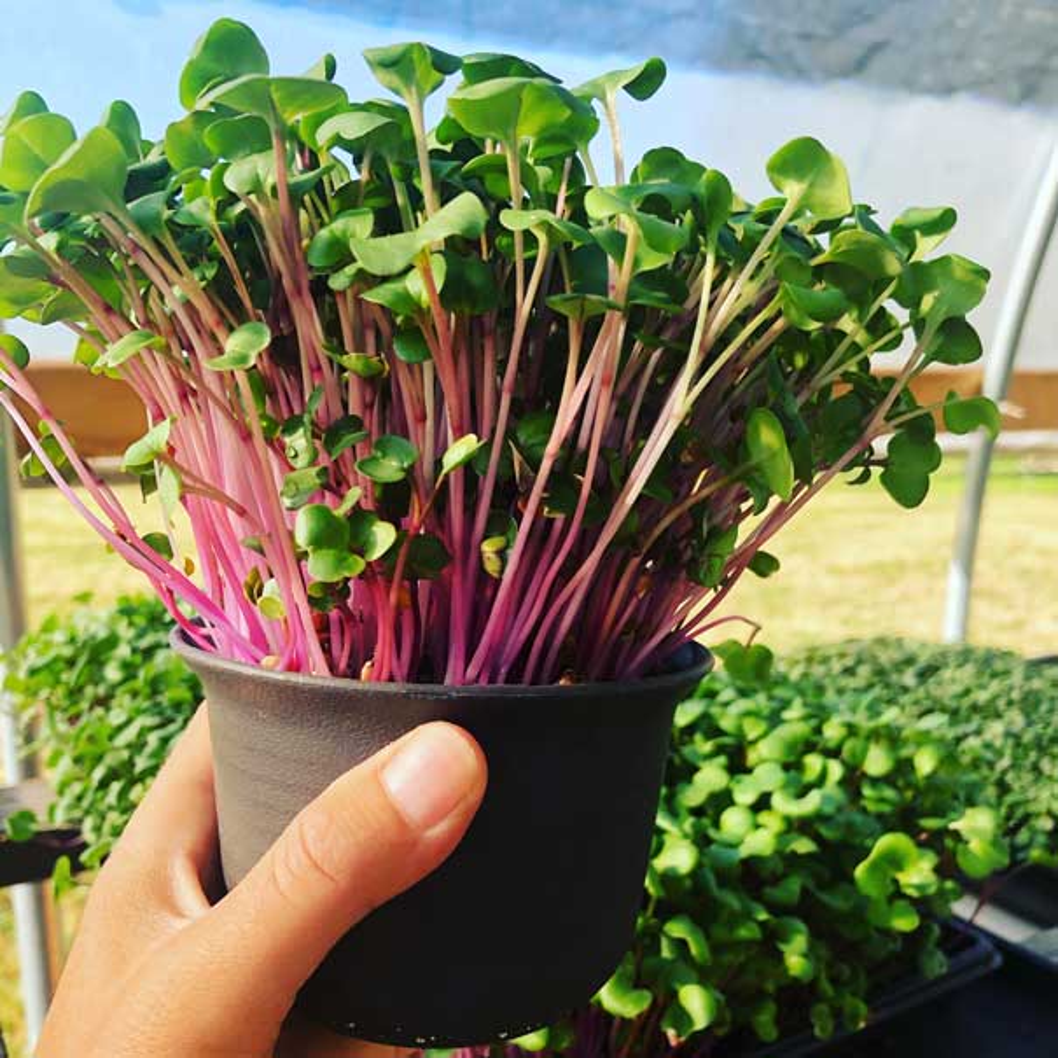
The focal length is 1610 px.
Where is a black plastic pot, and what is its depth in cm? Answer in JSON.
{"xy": [499, 873], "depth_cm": 30.3}
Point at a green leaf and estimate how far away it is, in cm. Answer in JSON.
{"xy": [278, 97], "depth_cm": 26.4}
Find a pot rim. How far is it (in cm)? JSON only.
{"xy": [443, 691], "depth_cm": 28.4}
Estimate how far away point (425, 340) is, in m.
0.287
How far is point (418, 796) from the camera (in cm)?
28.0
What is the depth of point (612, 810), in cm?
31.3
